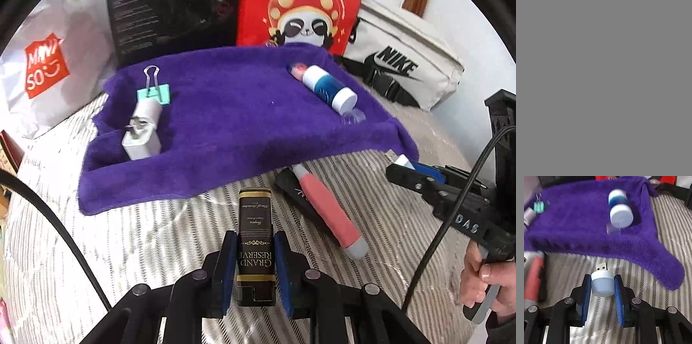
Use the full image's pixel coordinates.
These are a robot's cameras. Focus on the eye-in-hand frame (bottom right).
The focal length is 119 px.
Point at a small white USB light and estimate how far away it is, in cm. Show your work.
Pixel: (602, 282)
Edge pixels: (591, 280), (614, 279)
Size in the image = √((614 − 591)² + (280 − 279)²) = 23 px
Physical size ≈ 2.1 cm
Depth = focal length × physical size ÷ size in the image = 119 × 2.1 ÷ 23 = 10.9 cm
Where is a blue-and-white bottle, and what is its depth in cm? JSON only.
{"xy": [619, 209], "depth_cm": 16.7}
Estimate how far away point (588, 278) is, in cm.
10.8
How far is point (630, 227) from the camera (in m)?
0.188
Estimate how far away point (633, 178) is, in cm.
24.4
